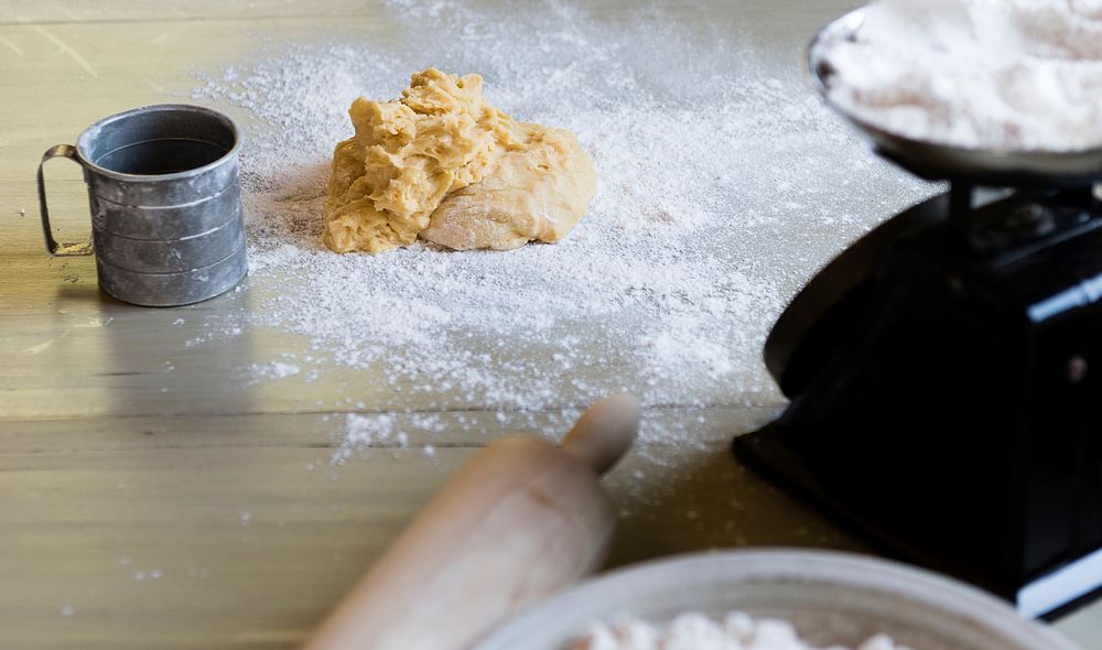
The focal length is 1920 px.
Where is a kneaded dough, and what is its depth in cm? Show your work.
Location: (452, 174)
Opposite edges: (333, 172), (595, 174)
Apparent size = sqrt((595 - 333)**2 + (174 - 172)**2) = 262 px
Physical size ~ 16.2 cm
Depth = focal length * physical size / apparent size = 1920 * 16.2 / 262 = 118.7 cm
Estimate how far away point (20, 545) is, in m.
0.954
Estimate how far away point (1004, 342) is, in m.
0.852
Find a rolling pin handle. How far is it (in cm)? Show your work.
Location: (604, 432)
Opposite edges: (581, 458), (635, 397)
Apparent size = sqrt((635 - 581)**2 + (458 - 397)**2) = 81 px
Physical size ~ 4.0 cm
Depth = focal length * physical size / apparent size = 1920 * 4.0 / 81 = 94.8 cm
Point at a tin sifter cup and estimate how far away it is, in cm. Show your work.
Location: (160, 203)
Opposite edges: (140, 108), (180, 304)
Apparent size = sqrt((180 - 140)**2 + (304 - 108)**2) = 200 px
Physical size ~ 11.8 cm
Depth = focal length * physical size / apparent size = 1920 * 11.8 / 200 = 113.3 cm
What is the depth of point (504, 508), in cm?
87.0
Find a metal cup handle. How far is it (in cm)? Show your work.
Location: (45, 212)
Opposite edges: (53, 147), (63, 257)
Apparent size = sqrt((63 - 53)**2 + (257 - 147)**2) = 110 px
Physical size ~ 6.8 cm
Depth = focal length * physical size / apparent size = 1920 * 6.8 / 110 = 118.7 cm
